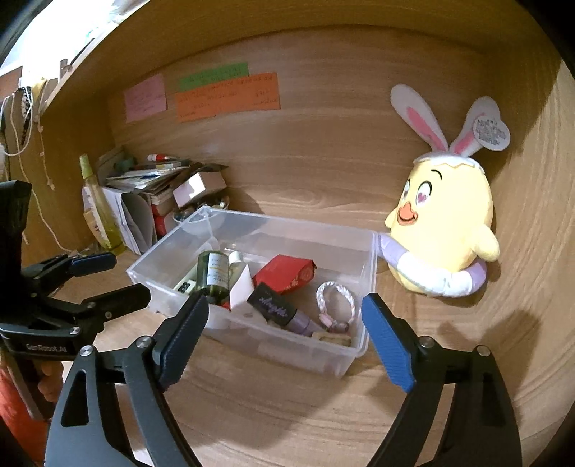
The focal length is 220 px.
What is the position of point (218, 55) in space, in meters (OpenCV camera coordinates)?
(-0.110, -0.313, 0.271)

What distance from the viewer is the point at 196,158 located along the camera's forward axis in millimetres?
400

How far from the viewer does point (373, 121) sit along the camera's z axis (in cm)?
27.5

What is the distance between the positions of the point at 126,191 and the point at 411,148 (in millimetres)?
465

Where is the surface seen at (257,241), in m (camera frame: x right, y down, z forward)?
(-0.038, 0.004, 0.328)

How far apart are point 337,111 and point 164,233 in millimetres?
372

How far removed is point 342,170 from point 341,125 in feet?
0.240

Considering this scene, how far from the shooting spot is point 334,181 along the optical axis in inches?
13.74

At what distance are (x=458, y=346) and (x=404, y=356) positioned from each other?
0.703 ft

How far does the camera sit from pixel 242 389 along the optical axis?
0.178 meters

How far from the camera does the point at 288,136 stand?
33.1cm

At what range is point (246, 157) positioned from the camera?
0.371 m

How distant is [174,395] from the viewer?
0.165 m

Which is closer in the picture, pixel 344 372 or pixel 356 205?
pixel 344 372

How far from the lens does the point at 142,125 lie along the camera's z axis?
1.271 feet

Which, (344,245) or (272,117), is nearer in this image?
(344,245)

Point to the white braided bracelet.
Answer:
(336,298)

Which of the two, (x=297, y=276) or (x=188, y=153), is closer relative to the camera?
(x=297, y=276)
